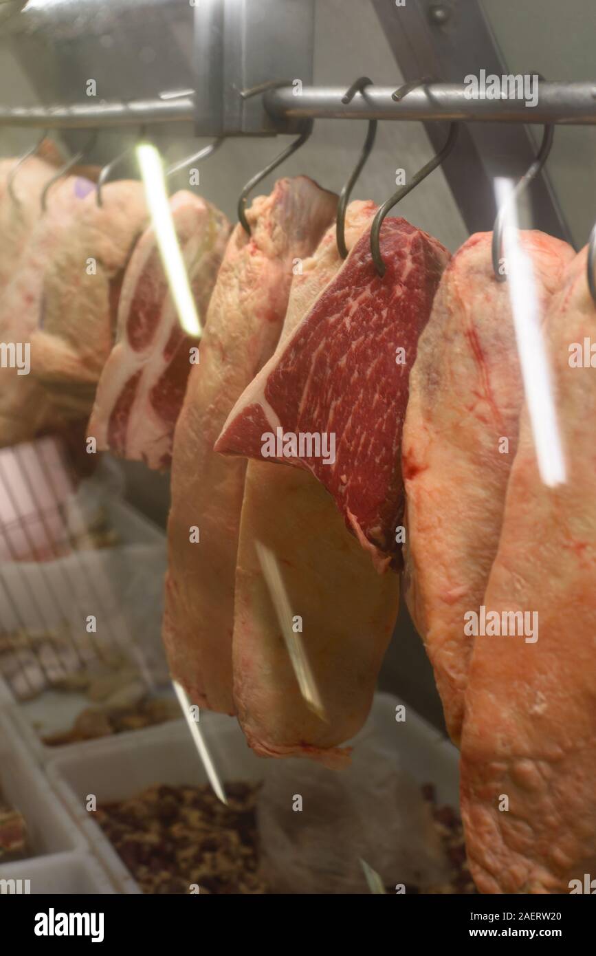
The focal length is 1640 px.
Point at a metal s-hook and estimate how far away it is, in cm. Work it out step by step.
Pixel: (356, 170)
Edges: (341, 256), (366, 76)
Apparent size = √((366 − 341)² + (256 − 76)²) = 182 px
Real size ≈ 11.9 cm
Distance = focal length × real size / apparent size = 1640 × 11.9 / 182 = 107.2 cm
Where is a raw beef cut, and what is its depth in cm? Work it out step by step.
Pixel: (308, 584)
Edges: (304, 752), (355, 201)
Apparent size = √((355 − 304)² + (752 − 201)²) = 553 px
Real size ≈ 39.7 cm
Distance = focal length × real size / apparent size = 1640 × 39.7 / 553 = 117.7 cm
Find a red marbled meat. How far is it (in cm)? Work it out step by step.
Pixel: (350, 382)
Edges: (350, 527), (390, 218)
Apparent size = √((390 − 350)² + (527 − 218)²) = 312 px
Real size ≈ 20.2 cm
Distance = focal length × real size / apparent size = 1640 × 20.2 / 312 = 106.2 cm
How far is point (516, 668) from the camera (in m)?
0.944
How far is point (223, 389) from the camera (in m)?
1.206
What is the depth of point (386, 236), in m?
1.059
